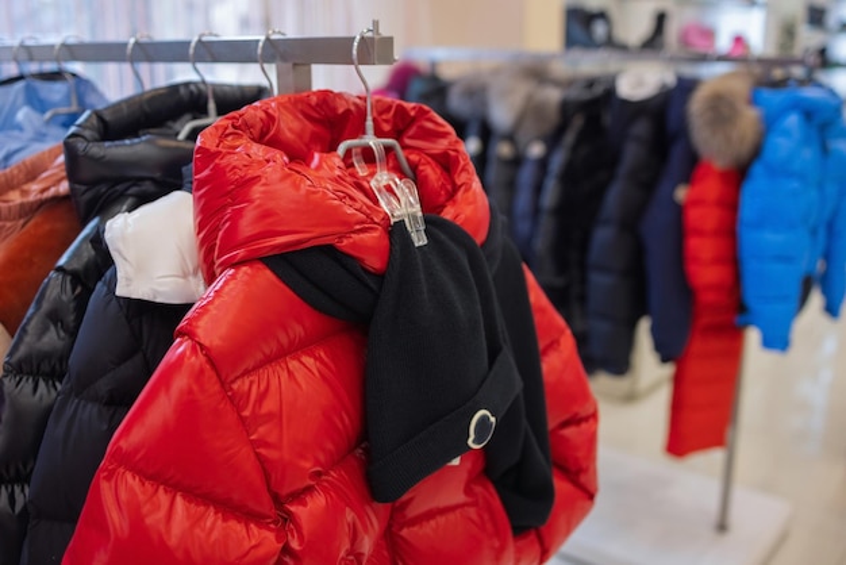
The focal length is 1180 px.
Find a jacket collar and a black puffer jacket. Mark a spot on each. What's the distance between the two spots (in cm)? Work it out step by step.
Jacket collar: pixel (315, 185), depth ≈ 124.2 cm
Black puffer jacket: pixel (112, 361), depth ≈ 131.9 cm
Difference across the image ≈ 30.0 cm
Depth difference = 131.9 - 124.2 = 7.7 cm
Straight-line distance = sqrt(difference across the image^2 + depth difference^2) = sqrt(30.0^2 + 7.7^2) = 31.0 cm
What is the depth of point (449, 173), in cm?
140.7
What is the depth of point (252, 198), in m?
1.22
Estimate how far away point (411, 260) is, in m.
1.27
